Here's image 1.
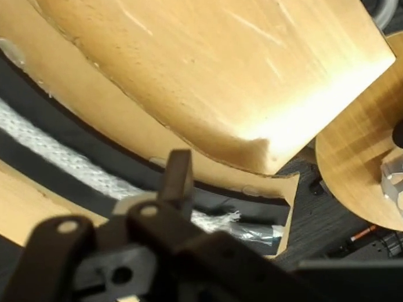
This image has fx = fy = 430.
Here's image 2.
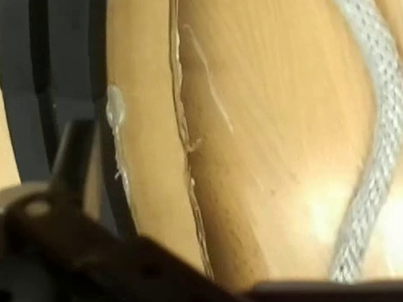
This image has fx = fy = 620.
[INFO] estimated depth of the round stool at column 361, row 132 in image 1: 28 inches
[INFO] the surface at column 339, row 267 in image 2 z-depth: 16 inches
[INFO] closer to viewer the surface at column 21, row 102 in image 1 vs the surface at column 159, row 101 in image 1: the surface at column 21, row 102 in image 1
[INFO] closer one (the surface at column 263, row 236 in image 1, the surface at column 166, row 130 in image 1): the surface at column 166, row 130 in image 1
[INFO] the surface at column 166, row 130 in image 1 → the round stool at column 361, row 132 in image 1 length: 15 inches
